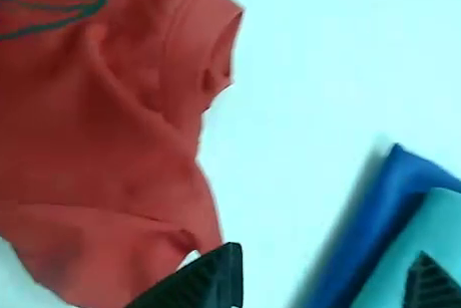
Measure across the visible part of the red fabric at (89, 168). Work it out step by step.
Physical span ≈ 14.3 cm
Opposite edges: (89, 17), (89, 307)
Span in pixels = 307 − 17 = 290 px
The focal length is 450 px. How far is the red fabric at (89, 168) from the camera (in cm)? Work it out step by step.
Distance from the camera = focal length × physical span ÷ span in pixels = 450 × 14.3 ÷ 290 = 22.2 cm
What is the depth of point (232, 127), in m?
0.237
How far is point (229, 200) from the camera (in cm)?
23.7
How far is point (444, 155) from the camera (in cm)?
25.3
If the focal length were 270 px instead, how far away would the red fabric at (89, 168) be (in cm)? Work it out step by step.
Distance from the camera = focal length × physical span ÷ span in pixels = 270 × 14.3 ÷ 290 = 13.3 cm
